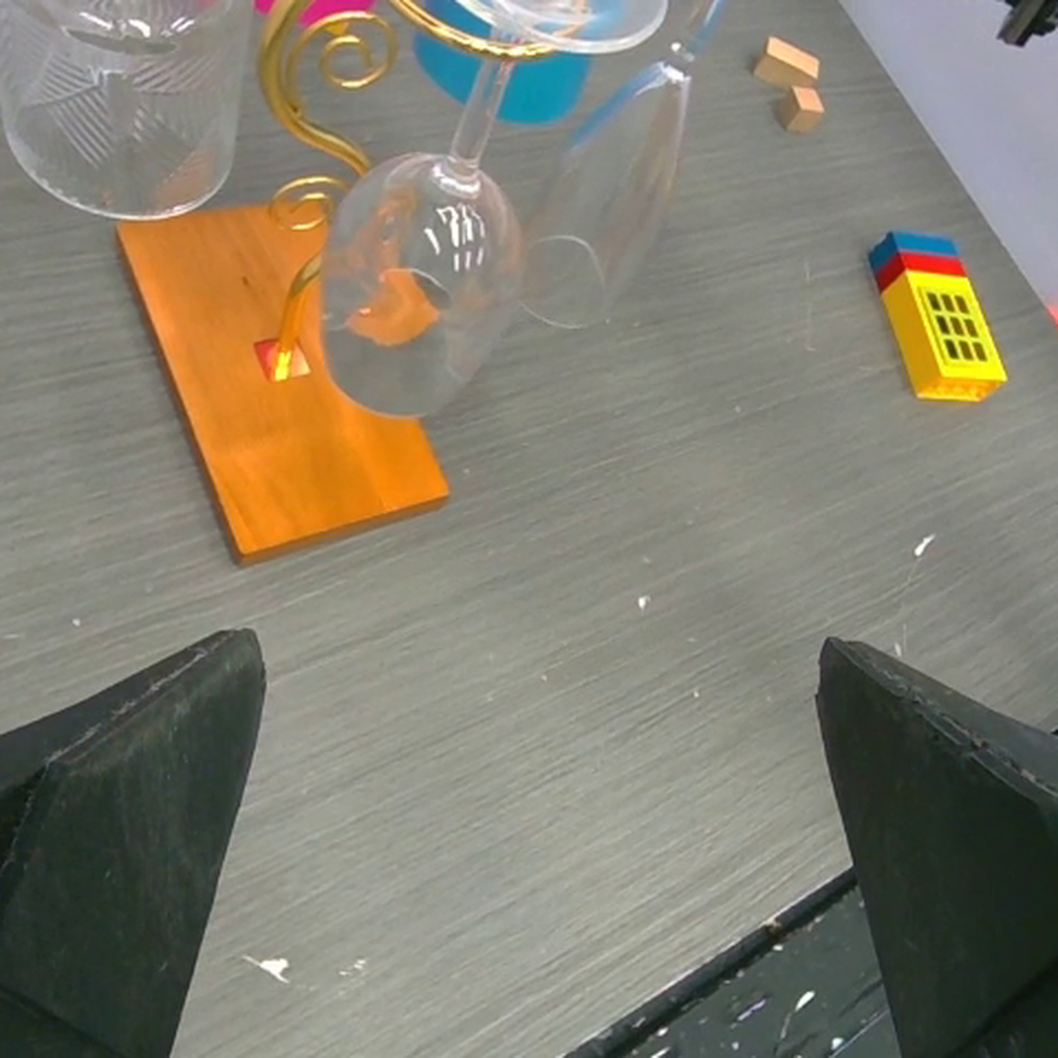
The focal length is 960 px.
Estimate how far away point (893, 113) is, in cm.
88.0
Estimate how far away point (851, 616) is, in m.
0.63
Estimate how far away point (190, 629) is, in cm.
47.7
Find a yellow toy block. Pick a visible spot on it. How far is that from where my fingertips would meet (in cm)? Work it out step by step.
Where the fingertips would meet: pixel (533, 648), depth ≈ 14.9 cm
Yellow toy block: pixel (946, 340), depth ≈ 72.5 cm
Ahead = object depth − fingertip depth = 72.5 − 14.9 = 57.6 cm
Right of the fingertips ≈ 30.4 cm
Down from the fingertips ≈ -16.4 cm
Straight-line distance = √(ahead² + right² + down²) = √(57.6² + 30.4² + (-16.4)²) = 67.2 cm
